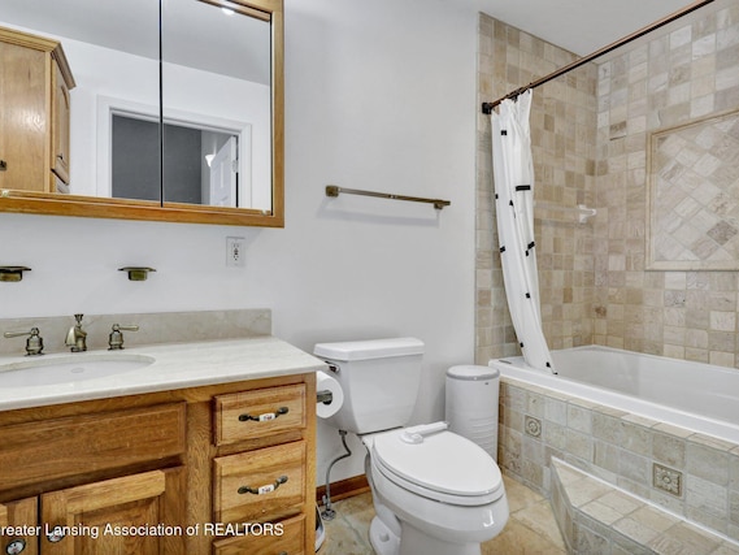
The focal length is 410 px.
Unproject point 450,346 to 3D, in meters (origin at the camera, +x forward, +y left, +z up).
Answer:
(2.28, -0.44, -0.38)

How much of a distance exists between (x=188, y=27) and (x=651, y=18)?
253 cm

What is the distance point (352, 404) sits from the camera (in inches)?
65.8

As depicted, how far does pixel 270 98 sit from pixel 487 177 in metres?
1.34

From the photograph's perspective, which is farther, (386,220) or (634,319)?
(634,319)

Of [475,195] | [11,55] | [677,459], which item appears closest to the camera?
[11,55]

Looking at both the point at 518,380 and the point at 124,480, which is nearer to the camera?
the point at 124,480

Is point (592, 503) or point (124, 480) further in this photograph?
point (592, 503)

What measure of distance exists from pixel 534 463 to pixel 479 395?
1.36ft

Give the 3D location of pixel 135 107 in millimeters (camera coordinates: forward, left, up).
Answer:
(1411, 804, 584)

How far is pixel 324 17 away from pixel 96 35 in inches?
37.3

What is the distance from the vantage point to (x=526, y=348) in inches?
89.5

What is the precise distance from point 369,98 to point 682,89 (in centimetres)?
194

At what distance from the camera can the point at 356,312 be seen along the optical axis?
1973mm

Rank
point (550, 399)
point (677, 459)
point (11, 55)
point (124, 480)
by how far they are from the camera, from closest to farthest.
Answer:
point (124, 480) < point (11, 55) < point (677, 459) < point (550, 399)

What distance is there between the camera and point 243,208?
157cm

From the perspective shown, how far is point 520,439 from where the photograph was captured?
212cm

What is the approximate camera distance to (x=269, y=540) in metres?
1.16

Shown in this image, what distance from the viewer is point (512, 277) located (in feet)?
7.53

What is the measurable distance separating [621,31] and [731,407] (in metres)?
2.23

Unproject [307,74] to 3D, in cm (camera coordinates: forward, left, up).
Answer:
(183, 28, 90)

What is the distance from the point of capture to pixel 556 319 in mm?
2739

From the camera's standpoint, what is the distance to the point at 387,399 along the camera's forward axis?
1.76 meters
